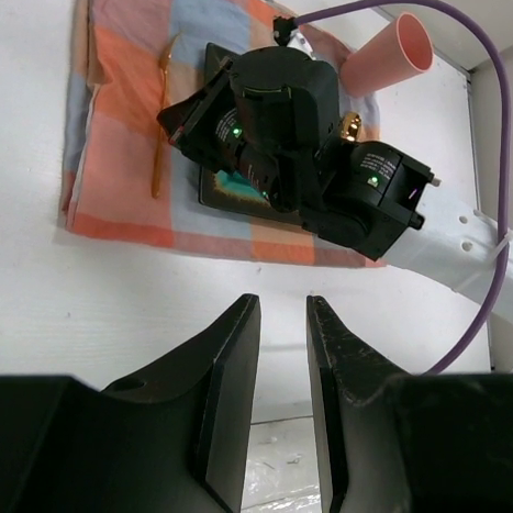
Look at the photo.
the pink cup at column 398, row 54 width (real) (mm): 75
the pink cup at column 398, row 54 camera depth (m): 0.594
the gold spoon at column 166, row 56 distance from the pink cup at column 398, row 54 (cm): 31.3
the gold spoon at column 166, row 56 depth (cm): 48.6
